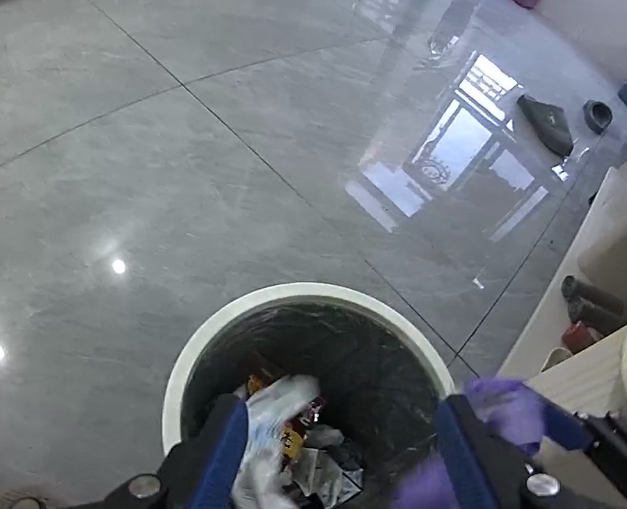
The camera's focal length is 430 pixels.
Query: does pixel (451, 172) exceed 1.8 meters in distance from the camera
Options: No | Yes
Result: No
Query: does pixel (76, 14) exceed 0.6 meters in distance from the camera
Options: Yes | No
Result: Yes
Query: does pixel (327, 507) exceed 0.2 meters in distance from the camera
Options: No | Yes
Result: Yes
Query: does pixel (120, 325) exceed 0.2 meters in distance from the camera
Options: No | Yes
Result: Yes
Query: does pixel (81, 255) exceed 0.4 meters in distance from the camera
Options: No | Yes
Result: Yes
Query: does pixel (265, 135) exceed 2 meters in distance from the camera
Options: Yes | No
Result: No
